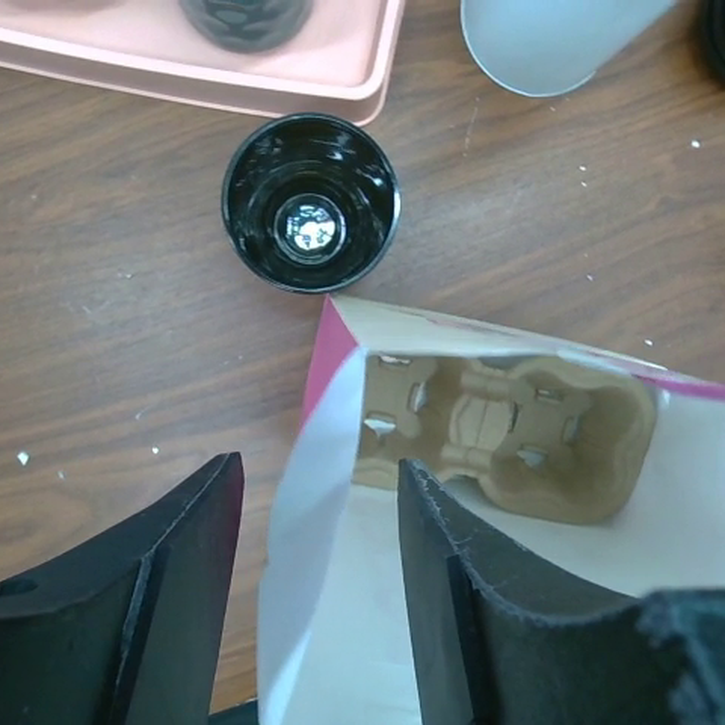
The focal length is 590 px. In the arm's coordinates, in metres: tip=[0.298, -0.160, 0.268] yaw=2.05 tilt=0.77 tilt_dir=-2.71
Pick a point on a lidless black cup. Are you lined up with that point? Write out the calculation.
Lidless black cup: at (313, 200)
Where the gripper would land if it went straight down: (316, 377)
Gap right in the image: about -0.002 m
Gap up in the image: about 0.116 m
Image right, in the arm's axes = (cos(yaw), sin(yaw)) = (cos(2.05), sin(2.05)) = (-0.461, 0.887)
Image up, in the arm's axes = (-sin(yaw), cos(yaw)) = (-0.887, -0.461)
Move = gap right * image right + gap up * image up = -0.002 * (-0.461, 0.887) + 0.116 * (-0.887, -0.461) = (-0.102, -0.055) m
Target = tip + move = (0.298, -0.160) + (-0.102, -0.055) = (0.196, -0.215) m
Distance to move = sqrt((-0.102)^2 + (-0.055)^2) = 0.116 m
Lined up (within 0.02 m)? 0.116 >= 0.02, so no
